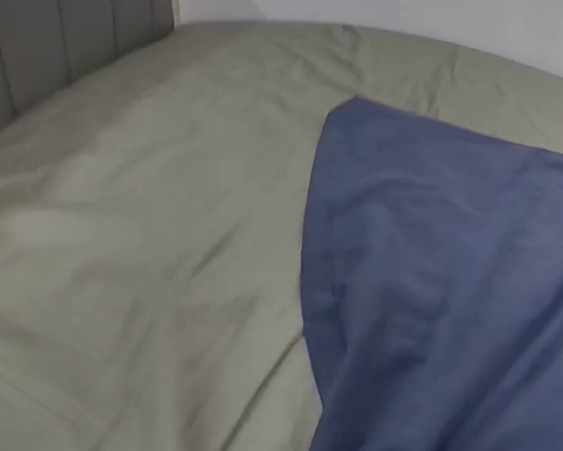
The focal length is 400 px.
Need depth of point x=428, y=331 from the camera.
approximately 0.201 metres
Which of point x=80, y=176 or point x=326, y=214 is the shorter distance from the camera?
point x=326, y=214
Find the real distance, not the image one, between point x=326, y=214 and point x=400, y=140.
approximately 0.160 metres
